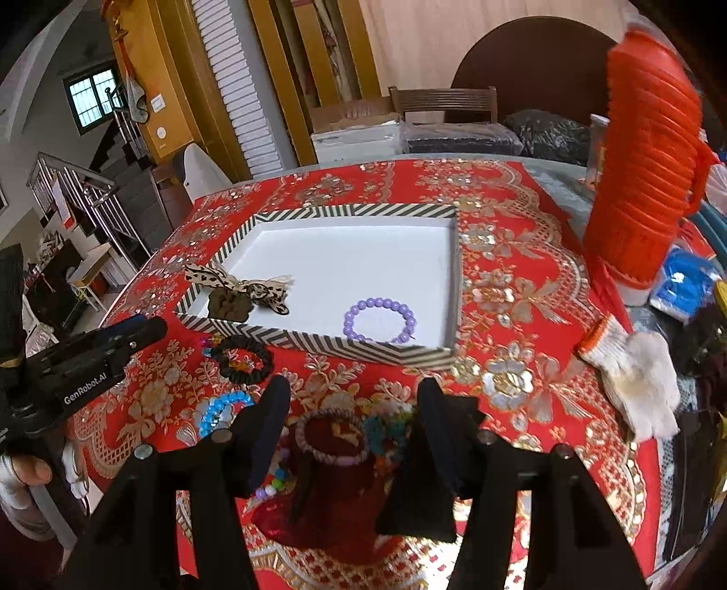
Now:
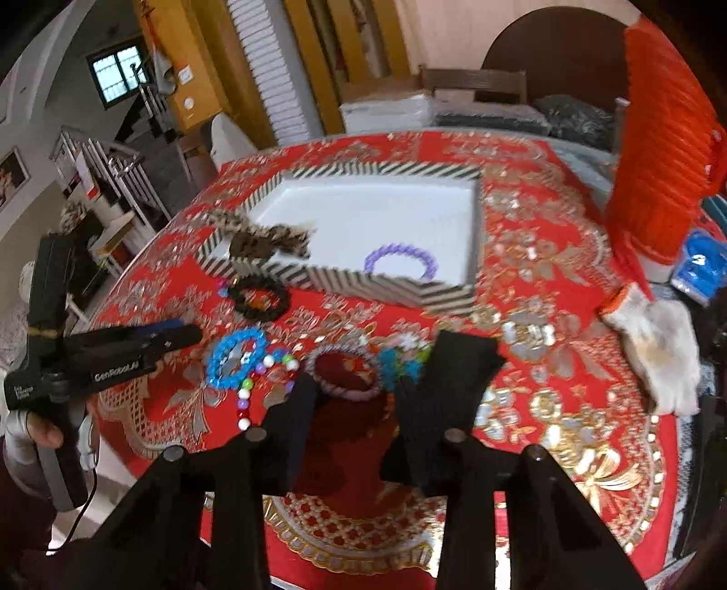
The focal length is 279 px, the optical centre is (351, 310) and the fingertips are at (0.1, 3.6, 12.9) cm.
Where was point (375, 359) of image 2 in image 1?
[360, 422]
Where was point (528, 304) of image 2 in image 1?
[507, 351]
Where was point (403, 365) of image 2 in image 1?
[388, 428]
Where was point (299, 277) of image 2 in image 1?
[281, 339]
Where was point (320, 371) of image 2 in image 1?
[310, 439]
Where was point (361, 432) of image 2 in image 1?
[353, 493]
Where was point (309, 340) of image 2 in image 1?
[296, 403]
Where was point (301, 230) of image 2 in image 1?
[279, 285]
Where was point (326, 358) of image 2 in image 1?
[314, 424]
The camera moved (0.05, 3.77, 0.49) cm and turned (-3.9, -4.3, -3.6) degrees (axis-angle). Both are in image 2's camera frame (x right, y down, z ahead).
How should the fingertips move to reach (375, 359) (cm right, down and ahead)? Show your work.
Match in image 1: (360, 422)
Lens distortion: too large to triangulate
Depth ≈ 21.0 cm
Right of the camera = (x - centre x) * depth / focal length = (375 - 351) * 21.0 / 279 = 1.8 cm
Down from the camera = (y - centre y) * depth / focal length = (359 - 310) * 21.0 / 279 = 3.7 cm
From the fingertips = (right, down, depth) - fingertips = (1.8, 3.7, 21.0) - (0.1, 3.6, 12.9) = (1.7, 0.1, 8.1) cm
Between the fingers? no
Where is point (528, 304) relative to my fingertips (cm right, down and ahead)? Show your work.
Match in image 1: (507, 351)
Lens distortion: too large to triangulate
Depth ≈ 20.9 cm
Right of the camera ≈ 15.5 cm
Down from the camera ≈ -0.5 cm
From the fingertips = (right, down, depth) - fingertips = (15.5, -0.5, 20.9) - (0.1, 3.6, 12.9) = (15.4, -4.1, 8.0) cm
Between the fingers? no
